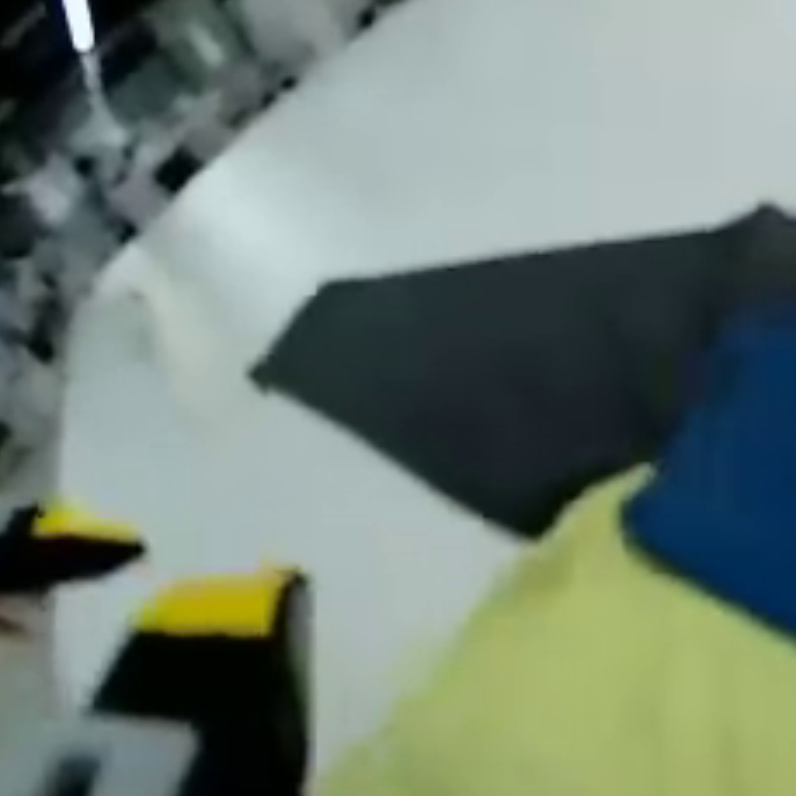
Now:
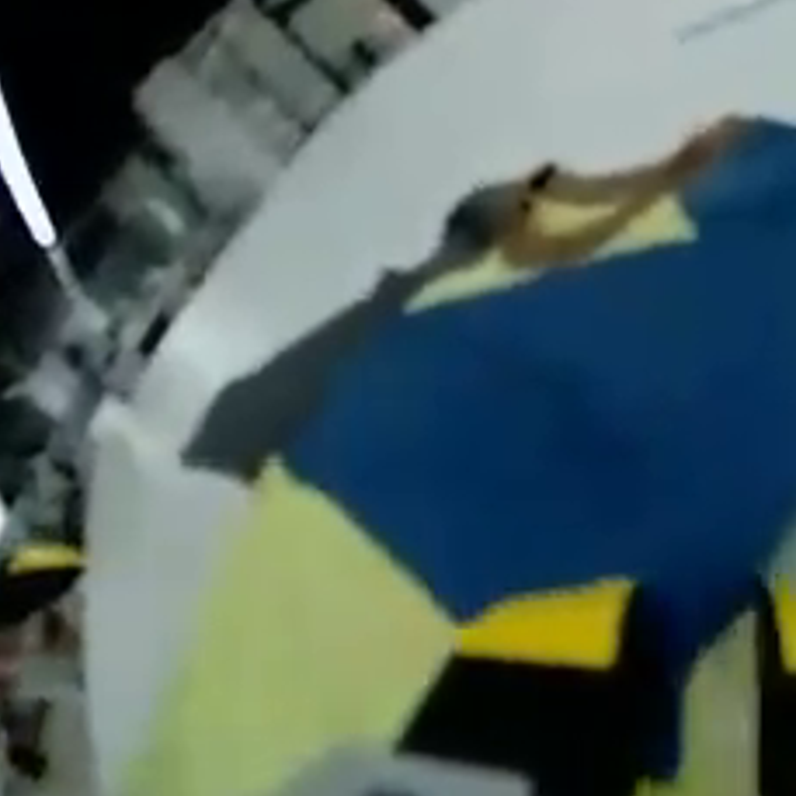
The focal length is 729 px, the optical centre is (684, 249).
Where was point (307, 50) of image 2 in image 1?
out of view
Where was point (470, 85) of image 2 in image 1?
out of view
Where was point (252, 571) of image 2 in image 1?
[557, 739]
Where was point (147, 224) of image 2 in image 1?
[186, 49]
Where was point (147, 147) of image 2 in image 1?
out of view
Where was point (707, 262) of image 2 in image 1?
out of view
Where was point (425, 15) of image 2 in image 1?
out of view
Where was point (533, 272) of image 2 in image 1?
out of view
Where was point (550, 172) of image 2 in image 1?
out of view
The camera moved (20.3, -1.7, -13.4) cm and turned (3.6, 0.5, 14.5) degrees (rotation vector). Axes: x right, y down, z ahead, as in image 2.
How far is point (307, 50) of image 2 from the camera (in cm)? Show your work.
Match in image 1: out of view, so can't triangulate
Estimated depth ≈ 512.8 cm
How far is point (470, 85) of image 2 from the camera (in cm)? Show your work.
Match in image 1: out of view, so can't triangulate
Estimated depth ≈ 67.3 cm
